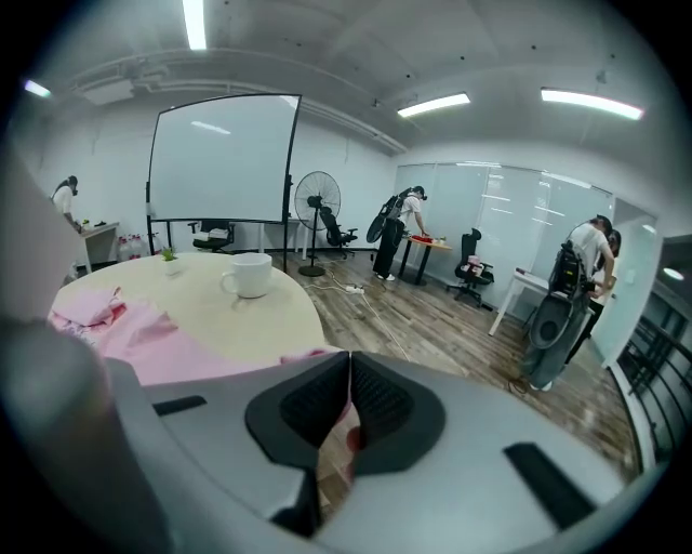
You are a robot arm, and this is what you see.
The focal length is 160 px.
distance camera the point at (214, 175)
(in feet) Around 2.6 ft
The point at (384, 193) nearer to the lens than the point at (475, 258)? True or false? False
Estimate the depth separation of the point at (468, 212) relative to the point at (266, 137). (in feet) Around 5.6 ft
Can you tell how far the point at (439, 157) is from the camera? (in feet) Around 9.0 ft
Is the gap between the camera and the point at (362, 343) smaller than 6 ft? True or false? True
